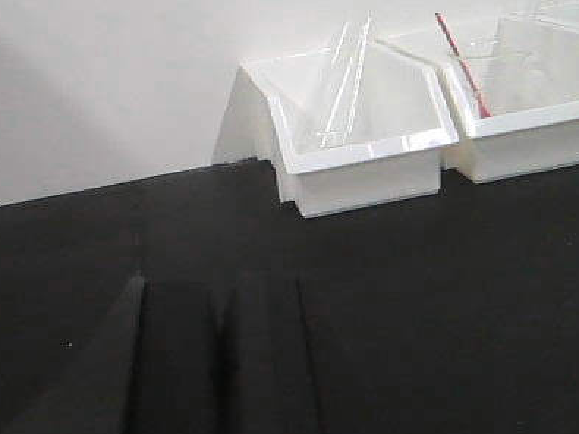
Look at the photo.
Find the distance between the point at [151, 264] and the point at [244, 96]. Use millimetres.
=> 277
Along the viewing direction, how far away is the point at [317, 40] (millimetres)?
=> 817
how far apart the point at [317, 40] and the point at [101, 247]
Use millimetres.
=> 343
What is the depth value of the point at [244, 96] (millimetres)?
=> 818
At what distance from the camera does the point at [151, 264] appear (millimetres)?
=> 617
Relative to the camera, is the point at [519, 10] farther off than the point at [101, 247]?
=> yes
